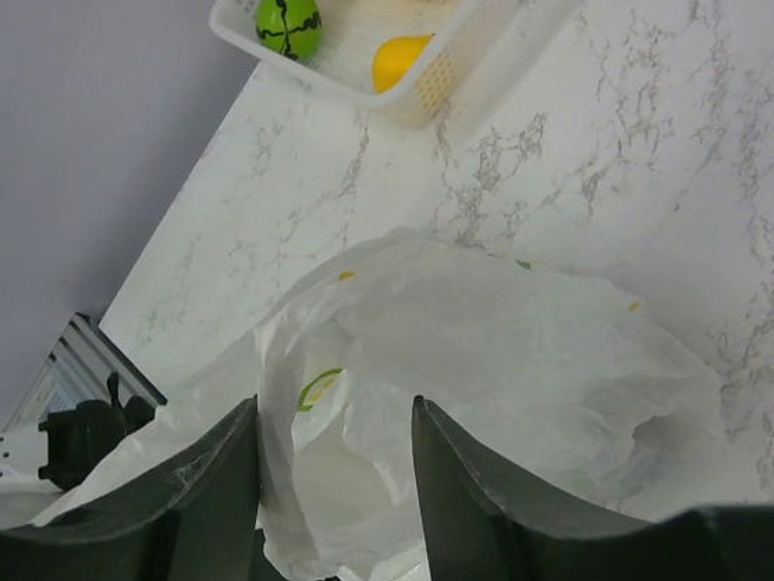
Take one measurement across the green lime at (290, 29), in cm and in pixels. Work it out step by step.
True span ≈ 7.9 cm
Endpoints: (256, 29), (320, 29)
Span in pixels = 320 − 256 = 64 px
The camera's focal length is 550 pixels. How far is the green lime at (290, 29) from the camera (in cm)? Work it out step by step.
Depth = focal length × true span ÷ span in pixels = 550 × 7.9 ÷ 64 = 67.9 cm
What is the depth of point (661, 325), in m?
0.431
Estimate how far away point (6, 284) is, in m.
0.735
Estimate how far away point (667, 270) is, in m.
0.440
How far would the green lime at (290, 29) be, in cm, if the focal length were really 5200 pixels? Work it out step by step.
Depth = focal length × true span ÷ span in pixels = 5200 × 7.9 ÷ 64 = 641.9 cm
